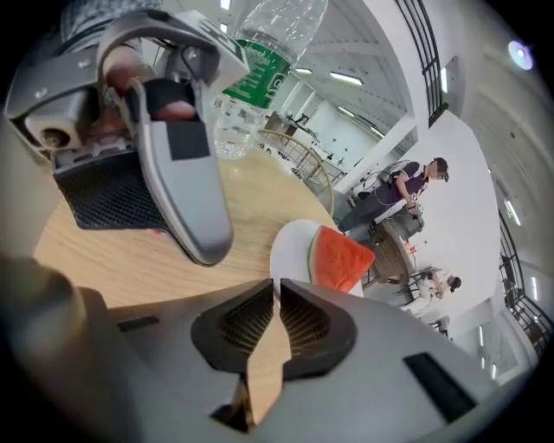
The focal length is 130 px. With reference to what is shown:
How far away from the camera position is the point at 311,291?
0.264ft

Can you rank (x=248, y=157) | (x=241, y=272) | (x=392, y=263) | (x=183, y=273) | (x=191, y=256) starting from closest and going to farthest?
(x=191, y=256)
(x=183, y=273)
(x=241, y=272)
(x=248, y=157)
(x=392, y=263)

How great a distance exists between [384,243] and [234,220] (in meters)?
1.097

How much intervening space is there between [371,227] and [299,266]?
280.8cm

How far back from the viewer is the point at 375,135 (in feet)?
11.387

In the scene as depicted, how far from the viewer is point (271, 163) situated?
0.824 ft

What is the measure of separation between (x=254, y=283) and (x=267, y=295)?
15mm

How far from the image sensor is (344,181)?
2.773 meters

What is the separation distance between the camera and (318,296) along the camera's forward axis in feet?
0.237

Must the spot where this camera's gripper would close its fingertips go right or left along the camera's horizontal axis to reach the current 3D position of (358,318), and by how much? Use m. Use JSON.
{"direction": "right", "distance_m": 0.045}

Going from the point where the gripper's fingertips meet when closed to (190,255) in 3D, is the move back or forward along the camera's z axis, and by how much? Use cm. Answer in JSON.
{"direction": "back", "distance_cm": 5.7}

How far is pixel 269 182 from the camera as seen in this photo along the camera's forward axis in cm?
20.9

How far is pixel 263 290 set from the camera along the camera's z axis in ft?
0.303

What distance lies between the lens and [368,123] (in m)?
3.527

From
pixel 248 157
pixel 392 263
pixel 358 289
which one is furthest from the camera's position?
pixel 392 263

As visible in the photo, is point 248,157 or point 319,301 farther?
point 248,157

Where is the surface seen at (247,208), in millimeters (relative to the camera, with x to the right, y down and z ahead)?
(-36, -12, 157)

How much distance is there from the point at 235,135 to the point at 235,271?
0.175 meters

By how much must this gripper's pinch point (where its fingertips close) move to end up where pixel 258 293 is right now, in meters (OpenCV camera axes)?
(-0.006, 0.001, -0.021)

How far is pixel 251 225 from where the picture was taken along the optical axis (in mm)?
145

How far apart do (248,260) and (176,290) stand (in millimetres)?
66

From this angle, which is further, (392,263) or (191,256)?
(392,263)

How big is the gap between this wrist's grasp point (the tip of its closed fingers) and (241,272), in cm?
2.5

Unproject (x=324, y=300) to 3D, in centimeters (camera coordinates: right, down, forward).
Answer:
(2.7, 4.8, 6.7)

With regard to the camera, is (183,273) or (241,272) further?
(241,272)

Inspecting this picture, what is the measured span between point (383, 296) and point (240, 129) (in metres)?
2.384

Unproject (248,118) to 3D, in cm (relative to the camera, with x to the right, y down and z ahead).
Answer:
(-3.9, -13.6, 15.3)
